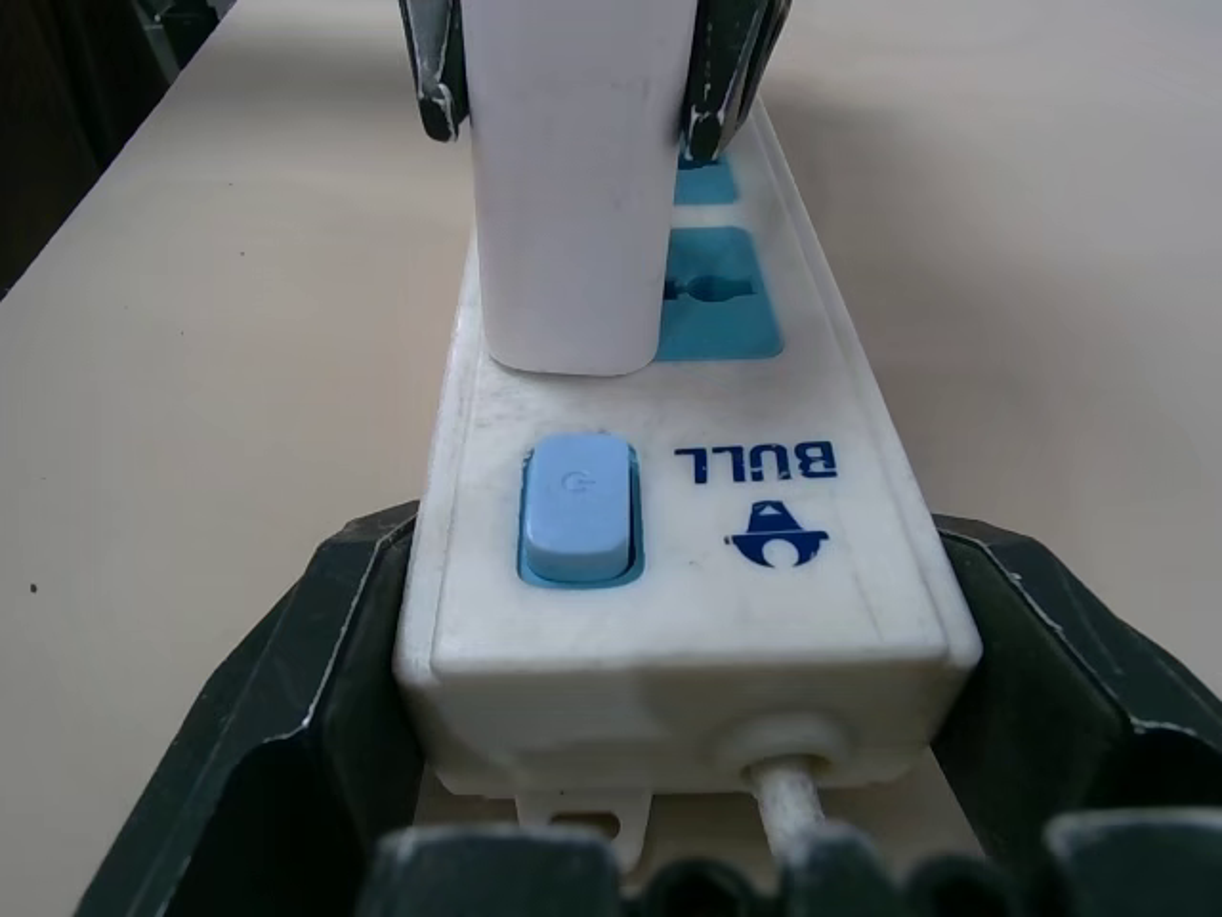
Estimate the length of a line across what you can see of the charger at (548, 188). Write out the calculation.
True size ≈ 2.2 cm
Edge pixels: (474, 188), (673, 188)
Apparent size = 673 - 474 = 199 px
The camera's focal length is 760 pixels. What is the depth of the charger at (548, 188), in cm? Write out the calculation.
Depth = focal length · true size / apparent size = 760 · 2.2 / 199 = 8.4 cm
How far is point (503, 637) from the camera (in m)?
0.070
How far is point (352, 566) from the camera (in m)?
0.074
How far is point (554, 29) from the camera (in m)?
0.070
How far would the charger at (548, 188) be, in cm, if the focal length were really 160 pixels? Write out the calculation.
Depth = focal length · true size / apparent size = 160 · 2.2 / 199 = 1.8 cm
